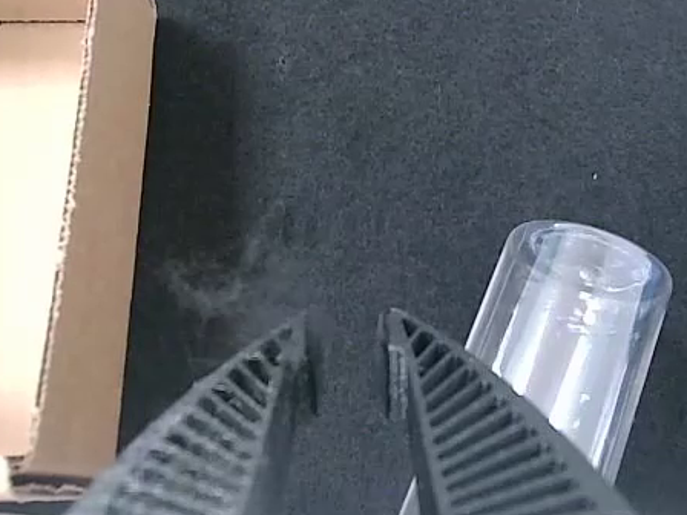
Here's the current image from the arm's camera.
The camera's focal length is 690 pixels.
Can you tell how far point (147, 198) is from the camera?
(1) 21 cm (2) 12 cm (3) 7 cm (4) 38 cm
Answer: 1
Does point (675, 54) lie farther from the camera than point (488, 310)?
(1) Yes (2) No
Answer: 1
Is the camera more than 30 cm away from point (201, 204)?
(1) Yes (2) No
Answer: 2
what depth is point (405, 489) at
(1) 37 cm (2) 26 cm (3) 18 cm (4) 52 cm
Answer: 3
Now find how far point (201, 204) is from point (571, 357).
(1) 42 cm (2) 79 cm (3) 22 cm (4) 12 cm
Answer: 4
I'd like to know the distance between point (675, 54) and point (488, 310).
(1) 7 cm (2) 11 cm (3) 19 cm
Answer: 2
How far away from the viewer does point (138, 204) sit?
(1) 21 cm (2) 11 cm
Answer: 1
